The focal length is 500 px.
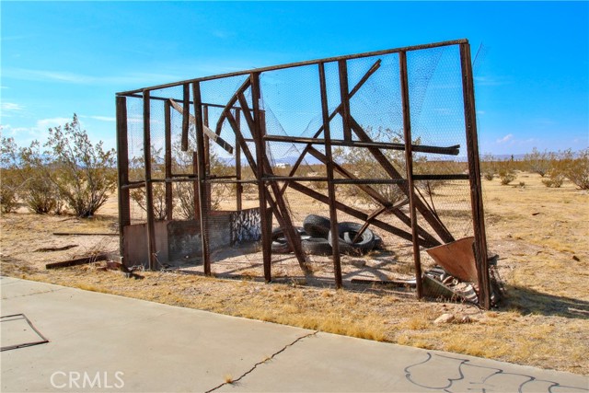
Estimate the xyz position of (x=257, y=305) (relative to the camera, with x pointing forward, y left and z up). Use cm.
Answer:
(666, 50, -146)

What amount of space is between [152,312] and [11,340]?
156 cm

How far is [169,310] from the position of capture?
6289 millimetres

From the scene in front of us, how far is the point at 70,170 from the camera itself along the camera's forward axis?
55.8 ft

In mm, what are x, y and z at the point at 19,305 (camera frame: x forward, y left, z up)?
(6641, 3679, -1454)

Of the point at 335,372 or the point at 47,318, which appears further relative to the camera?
the point at 47,318

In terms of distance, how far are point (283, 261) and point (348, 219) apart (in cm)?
678

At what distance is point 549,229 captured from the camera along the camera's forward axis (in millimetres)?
12703

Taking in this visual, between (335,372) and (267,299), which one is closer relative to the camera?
(335,372)

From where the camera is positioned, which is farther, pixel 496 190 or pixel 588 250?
pixel 496 190

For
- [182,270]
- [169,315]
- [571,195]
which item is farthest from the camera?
[571,195]

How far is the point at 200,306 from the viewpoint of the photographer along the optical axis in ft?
21.8

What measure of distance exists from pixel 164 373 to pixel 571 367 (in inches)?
138

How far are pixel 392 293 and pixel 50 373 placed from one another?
4457mm

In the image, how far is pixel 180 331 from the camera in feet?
17.7

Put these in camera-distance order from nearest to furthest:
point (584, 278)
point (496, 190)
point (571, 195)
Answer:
point (584, 278)
point (571, 195)
point (496, 190)

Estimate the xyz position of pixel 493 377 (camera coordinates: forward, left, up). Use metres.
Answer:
(4.01, -1.61, -1.47)

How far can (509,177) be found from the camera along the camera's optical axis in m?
34.4

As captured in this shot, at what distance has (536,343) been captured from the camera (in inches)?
191

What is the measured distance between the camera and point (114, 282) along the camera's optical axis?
8.43m

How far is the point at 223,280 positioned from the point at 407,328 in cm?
368

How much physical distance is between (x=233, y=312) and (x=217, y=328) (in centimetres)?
79

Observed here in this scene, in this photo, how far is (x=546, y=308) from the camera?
6191 mm
